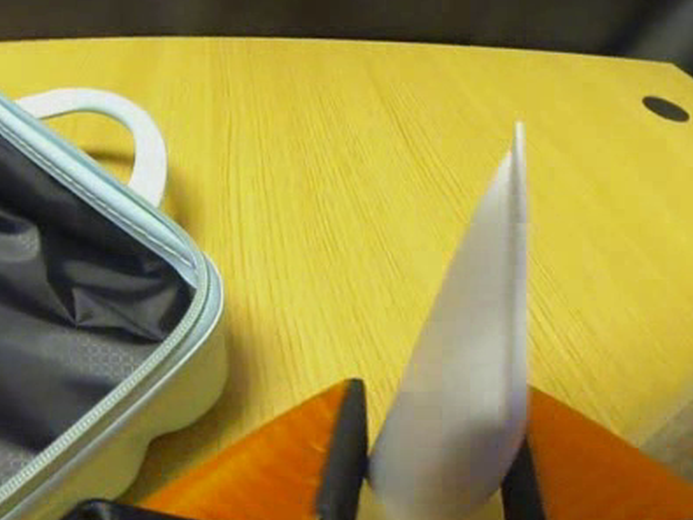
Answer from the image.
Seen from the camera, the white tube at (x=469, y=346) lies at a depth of 4 inches.
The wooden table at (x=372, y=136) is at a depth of 15 inches.
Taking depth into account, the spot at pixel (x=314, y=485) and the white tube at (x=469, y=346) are 2 inches apart.
